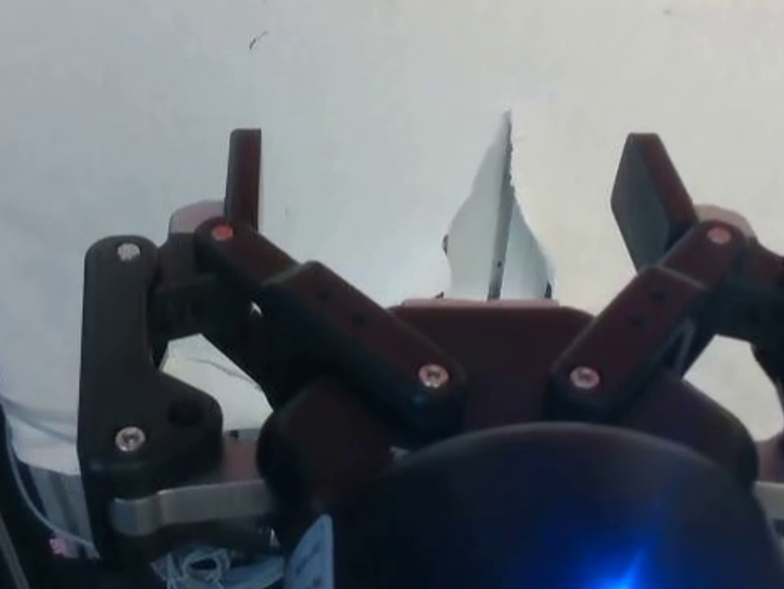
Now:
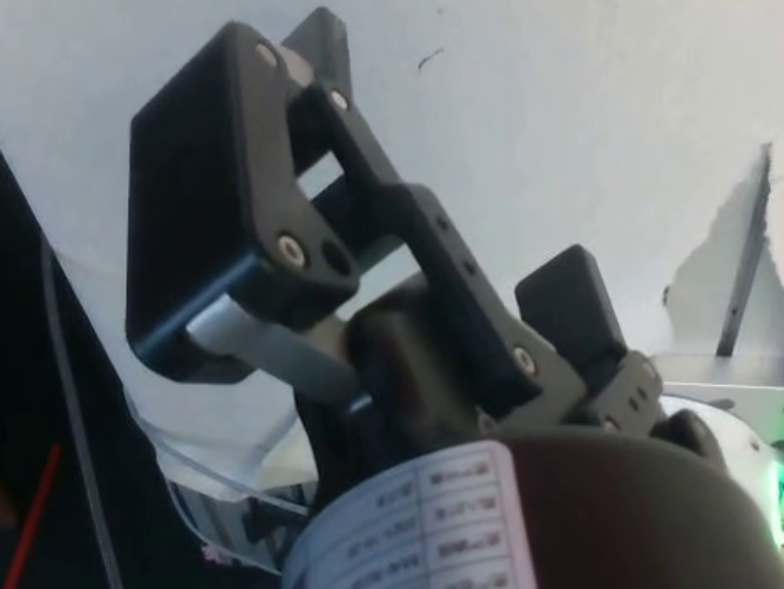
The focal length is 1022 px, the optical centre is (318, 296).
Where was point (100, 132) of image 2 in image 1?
out of view
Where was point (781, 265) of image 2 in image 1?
[524, 209]
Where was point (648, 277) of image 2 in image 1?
[430, 229]
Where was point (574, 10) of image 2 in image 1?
[363, 2]
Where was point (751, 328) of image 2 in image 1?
[510, 274]
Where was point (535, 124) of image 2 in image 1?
[339, 95]
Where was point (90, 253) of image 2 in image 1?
out of view
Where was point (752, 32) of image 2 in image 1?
[489, 21]
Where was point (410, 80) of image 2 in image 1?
[243, 57]
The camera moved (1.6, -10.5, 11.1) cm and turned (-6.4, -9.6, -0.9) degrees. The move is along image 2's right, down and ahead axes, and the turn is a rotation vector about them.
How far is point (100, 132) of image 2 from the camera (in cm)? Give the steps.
In image 1: out of view, so can't triangulate
Depth ≈ 51.4 cm
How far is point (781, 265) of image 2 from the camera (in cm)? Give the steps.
In image 1: (524, 209)
Lens distortion: small
Without the rotation = (524, 209) rotated by (6.4, 9.6, 0.9) degrees = (718, 90)
Parallax in y = 90 − 265 = -175 px
Pixels from centre = 90 − 296 = -206 px
Depth = (focal length × move down − pixels from centre × move ahead) ÷ parallax = (1022 × (-10.5) − (-206) × 11.1) ÷ (-175) = (-10731 − (-2286.6)) ÷ (-175) = -8444.4 ÷ (-175) = 48.3 cm
